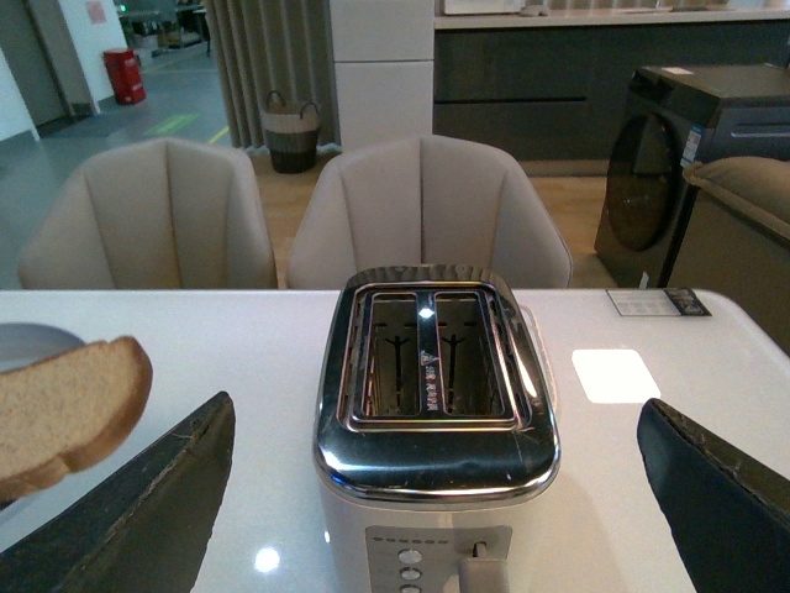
What is the toaster's position relative to the fingertips, in the tool frame? Tell me briefly. Answer: About 1.3 centimeters right, 14.4 centimeters down and 11.1 centimeters forward.
Give the straight-line distance between the bread and the tool tip. Tell me briefly. Answer: My estimate: 23.6 centimeters.
